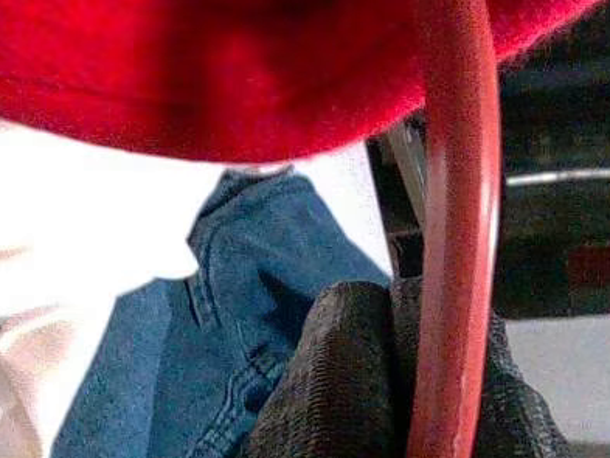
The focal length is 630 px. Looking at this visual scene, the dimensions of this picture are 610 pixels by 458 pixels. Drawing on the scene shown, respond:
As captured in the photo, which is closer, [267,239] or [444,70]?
[444,70]

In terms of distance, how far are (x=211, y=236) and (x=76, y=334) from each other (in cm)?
11.2

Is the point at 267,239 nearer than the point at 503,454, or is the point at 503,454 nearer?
the point at 503,454

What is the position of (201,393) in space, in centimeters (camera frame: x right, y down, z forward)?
(-4.7, 7.5, 28.4)

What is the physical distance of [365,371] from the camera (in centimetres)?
6.6

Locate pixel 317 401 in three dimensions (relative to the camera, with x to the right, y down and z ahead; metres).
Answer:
(0.001, 0.017, 0.063)

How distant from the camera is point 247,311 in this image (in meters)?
0.312

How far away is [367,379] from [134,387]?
0.660ft

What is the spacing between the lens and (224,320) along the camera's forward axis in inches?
11.99

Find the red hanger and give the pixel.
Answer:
(455, 205)

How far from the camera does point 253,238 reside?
1.001 ft

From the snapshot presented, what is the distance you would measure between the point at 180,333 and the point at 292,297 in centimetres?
5.8

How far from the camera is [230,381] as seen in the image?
0.299 meters

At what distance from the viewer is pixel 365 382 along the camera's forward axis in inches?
2.56

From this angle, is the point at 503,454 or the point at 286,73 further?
the point at 286,73

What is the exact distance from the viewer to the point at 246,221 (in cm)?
30.7

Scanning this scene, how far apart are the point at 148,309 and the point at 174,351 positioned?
27 millimetres

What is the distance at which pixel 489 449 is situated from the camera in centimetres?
5.8
